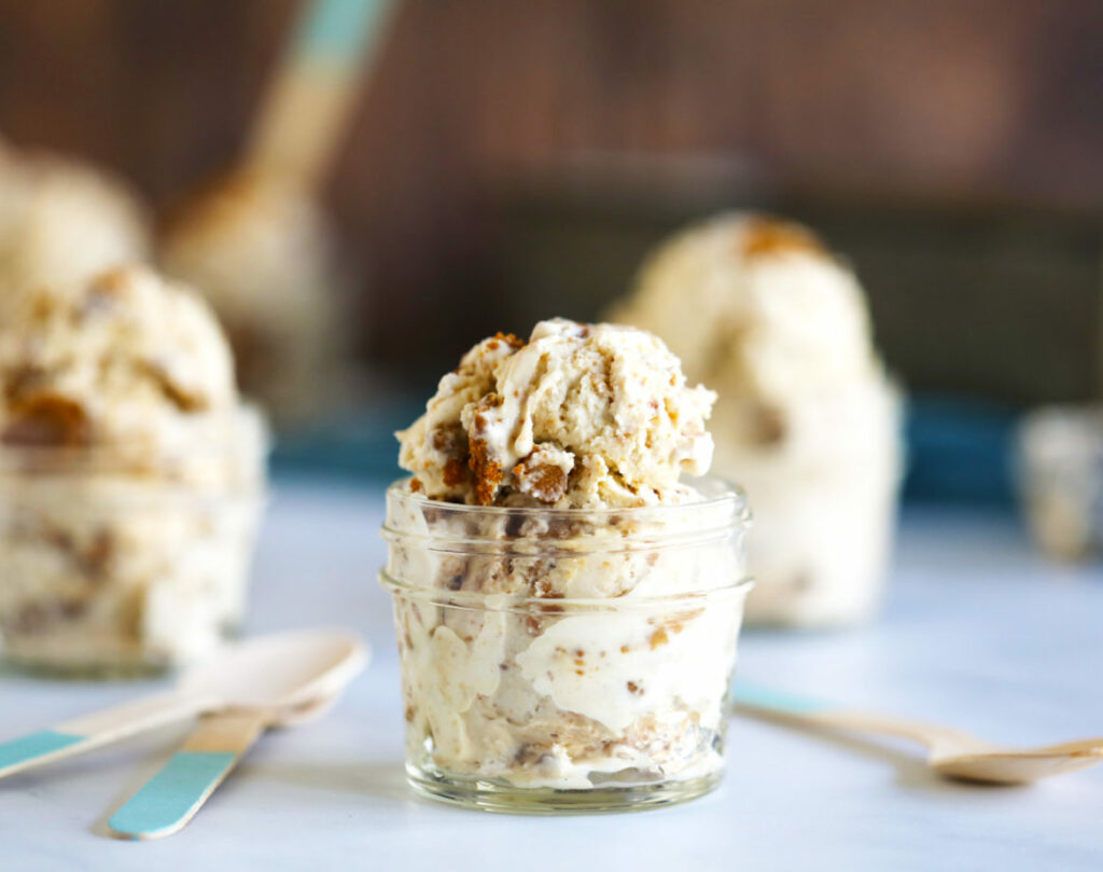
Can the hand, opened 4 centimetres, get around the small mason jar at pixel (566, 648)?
No.

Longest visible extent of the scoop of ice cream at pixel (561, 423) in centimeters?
6

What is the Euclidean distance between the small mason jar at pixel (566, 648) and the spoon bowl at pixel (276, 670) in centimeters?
11

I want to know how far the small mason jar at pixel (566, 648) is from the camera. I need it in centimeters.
42

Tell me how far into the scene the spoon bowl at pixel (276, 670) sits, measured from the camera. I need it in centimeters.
51

